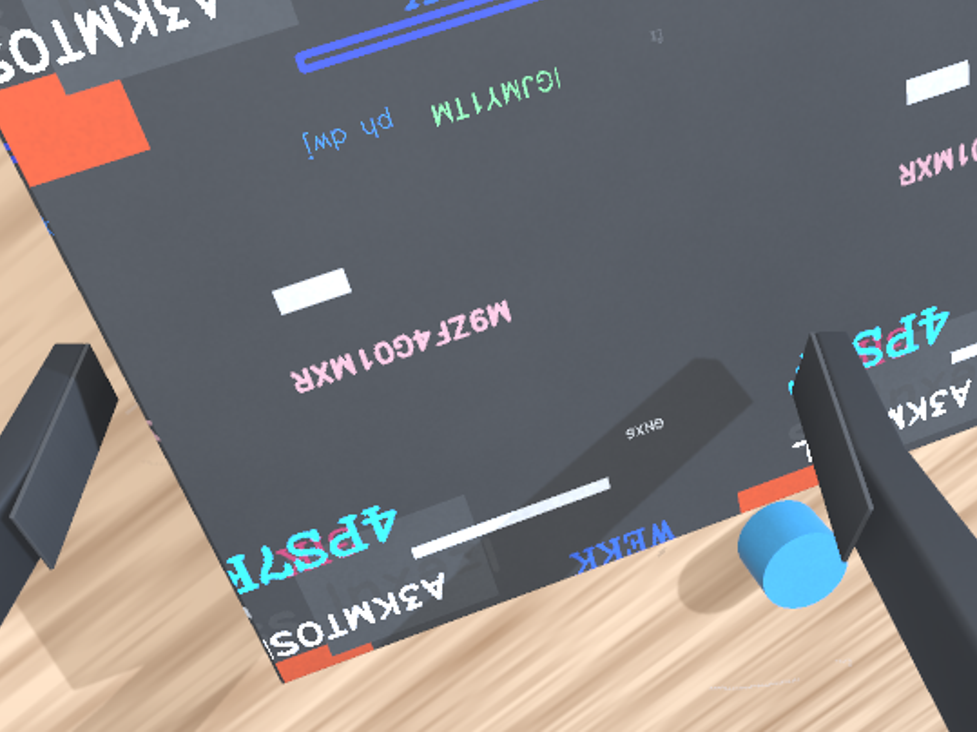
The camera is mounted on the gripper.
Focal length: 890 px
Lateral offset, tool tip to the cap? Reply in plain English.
Laterally, the cap lies away from the gripper tips by 2.8 inches to the right.
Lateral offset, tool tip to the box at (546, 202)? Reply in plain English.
Laterally, the box lies away from the gripper tips by 0.5 inches to the right.
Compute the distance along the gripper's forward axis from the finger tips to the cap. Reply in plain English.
Depth-wise, along the approach, the cap lies in front of the fingers by 0.4 inches.
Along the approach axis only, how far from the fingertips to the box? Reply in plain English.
In the pointing direction, the distance still to close between the jaws and the box is 0.4 inches.
